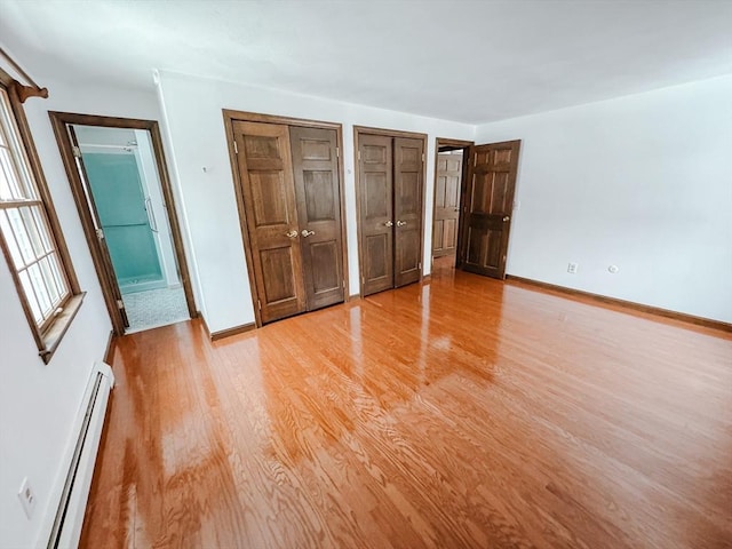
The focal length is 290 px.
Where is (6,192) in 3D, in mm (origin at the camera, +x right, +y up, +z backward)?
(-2033, 462, -1630)

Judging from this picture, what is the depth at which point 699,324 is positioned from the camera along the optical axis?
2.89 meters

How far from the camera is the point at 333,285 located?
11.6 ft

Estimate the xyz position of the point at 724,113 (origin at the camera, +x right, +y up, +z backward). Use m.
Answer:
(3.20, 1.43, -2.57)

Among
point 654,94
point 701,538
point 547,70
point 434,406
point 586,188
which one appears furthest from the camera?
point 586,188

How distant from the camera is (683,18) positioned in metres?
1.63

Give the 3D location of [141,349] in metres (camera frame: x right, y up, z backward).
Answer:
(-2.11, -0.70, -2.71)

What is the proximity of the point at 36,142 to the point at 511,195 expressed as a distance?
4887mm

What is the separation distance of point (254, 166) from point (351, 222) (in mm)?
1235

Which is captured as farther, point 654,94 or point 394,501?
point 654,94

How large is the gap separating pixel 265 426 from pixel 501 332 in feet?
7.36

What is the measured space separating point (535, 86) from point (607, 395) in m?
2.71

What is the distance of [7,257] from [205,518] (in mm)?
1473

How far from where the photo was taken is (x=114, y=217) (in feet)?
15.0

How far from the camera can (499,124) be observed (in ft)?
13.8

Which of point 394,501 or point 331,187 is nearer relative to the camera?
point 394,501

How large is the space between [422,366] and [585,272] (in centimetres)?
278

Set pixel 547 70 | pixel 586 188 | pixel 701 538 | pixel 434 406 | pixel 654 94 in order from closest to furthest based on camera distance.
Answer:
pixel 701 538
pixel 434 406
pixel 547 70
pixel 654 94
pixel 586 188

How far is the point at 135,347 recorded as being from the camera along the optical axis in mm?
2756

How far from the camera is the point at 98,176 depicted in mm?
4398

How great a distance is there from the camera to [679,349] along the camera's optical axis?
2.48m

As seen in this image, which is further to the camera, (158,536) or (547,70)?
(547,70)

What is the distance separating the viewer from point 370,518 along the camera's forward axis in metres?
1.26
